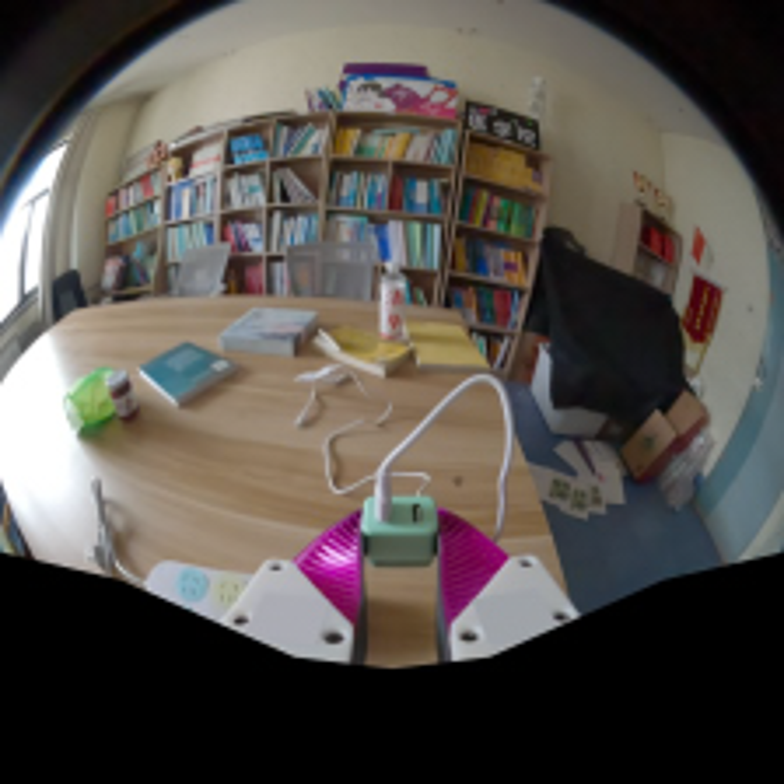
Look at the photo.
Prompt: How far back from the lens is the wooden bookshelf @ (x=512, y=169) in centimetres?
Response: Roughly 146.9 cm

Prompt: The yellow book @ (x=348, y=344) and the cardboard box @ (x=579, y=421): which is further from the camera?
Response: The cardboard box

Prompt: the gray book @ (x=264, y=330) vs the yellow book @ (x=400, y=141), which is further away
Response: The yellow book

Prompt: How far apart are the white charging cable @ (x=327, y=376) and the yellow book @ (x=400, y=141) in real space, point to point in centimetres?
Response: Roughly 176.1 cm

